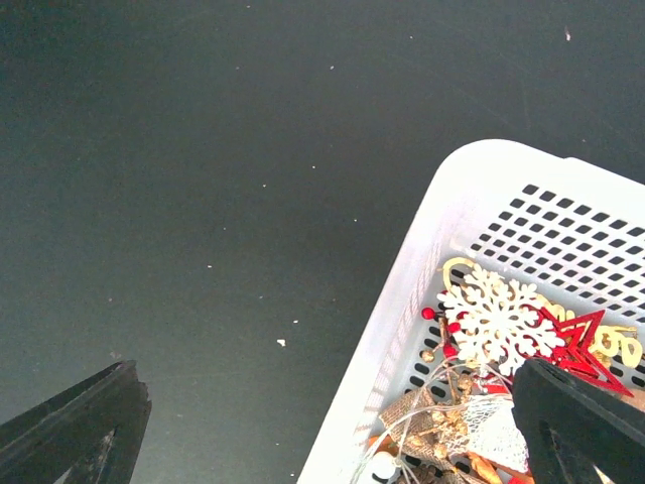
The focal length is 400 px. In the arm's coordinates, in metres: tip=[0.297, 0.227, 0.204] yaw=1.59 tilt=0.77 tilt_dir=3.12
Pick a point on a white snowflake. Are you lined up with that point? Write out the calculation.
White snowflake: at (502, 332)
Spot straight below the gripper: (318, 374)
Offset right in the image ≈ 0.125 m
Offset up in the image ≈ 0.028 m
Image right, in the arm's axes = (cos(yaw), sin(yaw)) = (cos(1.59), sin(1.59)) = (-0.019, 1.000)
Image up, in the arm's axes = (-sin(yaw), cos(yaw)) = (-1.000, -0.019)
Move = offset right × image right + offset up × image up = 0.125 × (-0.019, 1.000) + 0.028 × (-1.000, -0.019) = (-0.030, 0.124) m
Target = tip + move = (0.297, 0.227) + (-0.030, 0.124) = (0.267, 0.351) m
Distance to move = √((-0.030)² + 0.124²) = 0.128 m
Lined up (within 0.02 m)? 0.128 ≥ 0.02, so no
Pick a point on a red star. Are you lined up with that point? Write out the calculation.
Red star: at (574, 358)
Spot straight below the gripper: (318, 374)
Offset right in the image ≈ 0.174 m
Offset up in the image ≈ 0.011 m
Image right, in the arm's axes = (cos(yaw), sin(yaw)) = (cos(1.59), sin(1.59)) = (-0.019, 1.000)
Image up, in the arm's axes = (-sin(yaw), cos(yaw)) = (-1.000, -0.019)
Move = offset right × image right + offset up × image up = 0.174 × (-0.019, 1.000) + 0.011 × (-1.000, -0.019) = (-0.014, 0.174) m
Target = tip + move = (0.297, 0.227) + (-0.014, 0.174) = (0.283, 0.401) m
Distance to move = √((-0.014)² + 0.174²) = 0.175 m
Lined up (within 0.02 m)? 0.175 ≥ 0.02, so no
